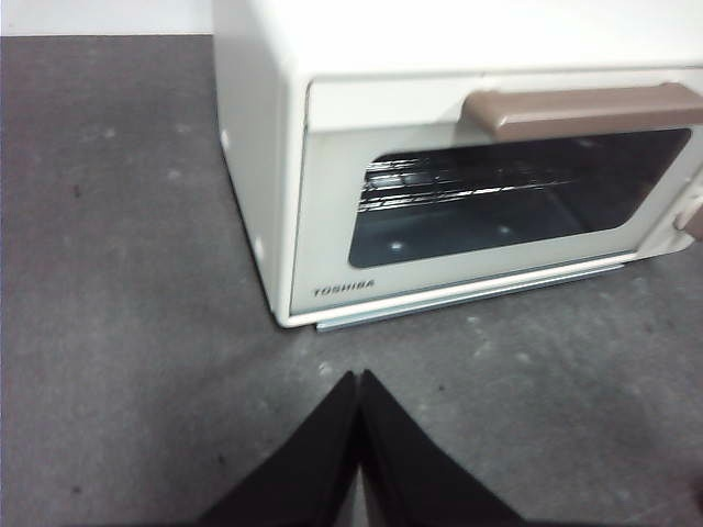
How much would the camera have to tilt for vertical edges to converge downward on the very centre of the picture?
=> about 43 degrees
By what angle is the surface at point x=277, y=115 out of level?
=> about 87 degrees
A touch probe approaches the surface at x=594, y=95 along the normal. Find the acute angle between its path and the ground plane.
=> about 88 degrees
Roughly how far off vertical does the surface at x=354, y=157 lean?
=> about 4 degrees
